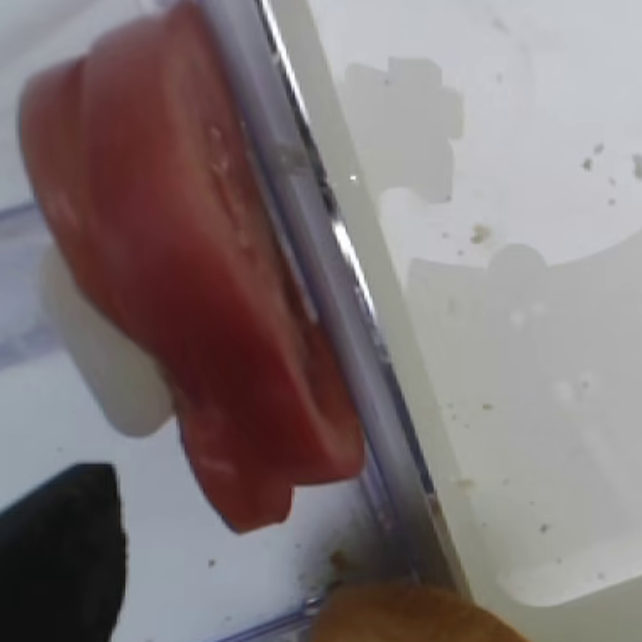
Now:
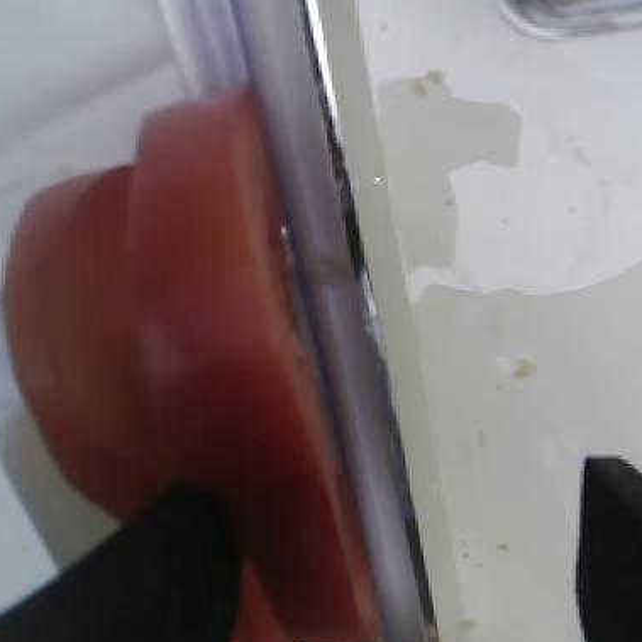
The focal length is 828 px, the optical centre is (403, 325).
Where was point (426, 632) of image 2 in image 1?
[426, 495]
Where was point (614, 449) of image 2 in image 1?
[574, 302]
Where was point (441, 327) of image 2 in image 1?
[398, 202]
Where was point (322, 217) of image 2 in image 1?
[276, 109]
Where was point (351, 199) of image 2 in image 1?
[299, 89]
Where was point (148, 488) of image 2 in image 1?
moved
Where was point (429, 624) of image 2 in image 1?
[430, 486]
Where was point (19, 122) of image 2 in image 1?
[0, 52]
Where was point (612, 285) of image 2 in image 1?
[547, 144]
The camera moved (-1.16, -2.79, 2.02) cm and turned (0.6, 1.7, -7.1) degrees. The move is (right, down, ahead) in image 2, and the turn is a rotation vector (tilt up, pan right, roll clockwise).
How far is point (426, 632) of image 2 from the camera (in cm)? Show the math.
Same point in image 1: (426, 495)
Lens distortion: small
With the camera's turn undone = (426, 495) rotated by (-0.6, -1.7, 7.1) degrees = (380, 504)
Parallax in y = 504 - 632 = -128 px
Pixels from centre = 504 - 325 = 179 px
Depth = (focal length * move down - pixels from centre * move ahead) / parallax = (828 * (-2.79) - 179 * 2.02) / (-128) = (-2310.12 - 361.58) / (-128) = -2671.7 / (-128) = 20.9 cm
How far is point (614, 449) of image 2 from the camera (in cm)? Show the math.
Same point in image 1: (574, 302)
Lens distortion: small
With the camera's turn undone = (574, 302) rotated by (-0.6, -1.7, 7.1) degrees = (550, 330)
Parallax in y = 330 - 449 = -119 px
Pixels from centre = 330 - 325 = 5 px
Depth = (focal length * move down - pixels from centre * move ahead) / parallax = (828 * (-2.79) - 5 * 2.02) / (-119) = (-2310.12 - 10.1) / (-119) = -2320.22 / (-119) = 19.5 cm
